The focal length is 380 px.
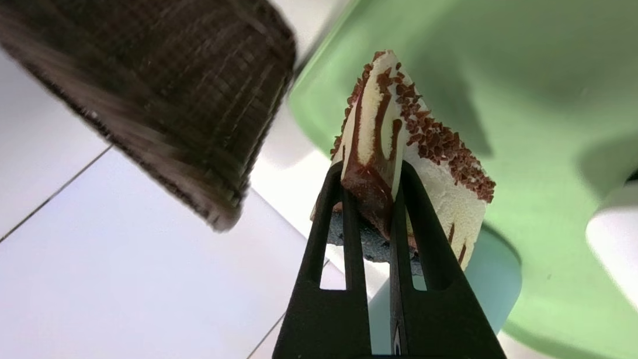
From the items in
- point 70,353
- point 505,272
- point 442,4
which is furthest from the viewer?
point 70,353

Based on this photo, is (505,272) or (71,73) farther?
(505,272)

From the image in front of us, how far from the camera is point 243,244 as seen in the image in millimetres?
666

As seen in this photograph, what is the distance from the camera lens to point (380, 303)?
19.1 centimetres

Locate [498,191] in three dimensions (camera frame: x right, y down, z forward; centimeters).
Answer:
(8.9, 0.6, 18.4)

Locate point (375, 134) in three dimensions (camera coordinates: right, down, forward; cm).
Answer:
(1.7, -1.3, 11.0)

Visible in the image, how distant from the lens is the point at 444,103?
0.17m

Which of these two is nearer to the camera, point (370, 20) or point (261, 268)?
point (370, 20)

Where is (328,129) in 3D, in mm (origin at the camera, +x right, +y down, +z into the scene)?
(7, -35, 266)

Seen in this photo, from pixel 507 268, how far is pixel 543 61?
5.25 inches

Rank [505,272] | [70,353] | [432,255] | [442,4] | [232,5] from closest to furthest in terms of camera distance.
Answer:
[432,255]
[442,4]
[232,5]
[505,272]
[70,353]

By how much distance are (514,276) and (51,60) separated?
24.4 centimetres

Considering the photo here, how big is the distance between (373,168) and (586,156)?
0.09 metres

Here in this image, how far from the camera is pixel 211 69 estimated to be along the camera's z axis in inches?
6.85

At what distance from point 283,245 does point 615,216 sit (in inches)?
23.95

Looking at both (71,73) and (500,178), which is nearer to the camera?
(71,73)

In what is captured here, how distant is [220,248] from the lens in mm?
654

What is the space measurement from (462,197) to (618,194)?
4.6 centimetres

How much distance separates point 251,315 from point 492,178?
56.6 cm

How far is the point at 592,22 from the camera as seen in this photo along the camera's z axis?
10.0 cm

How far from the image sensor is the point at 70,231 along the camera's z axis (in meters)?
0.59

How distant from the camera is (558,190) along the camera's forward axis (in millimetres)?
154

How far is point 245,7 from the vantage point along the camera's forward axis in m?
0.19
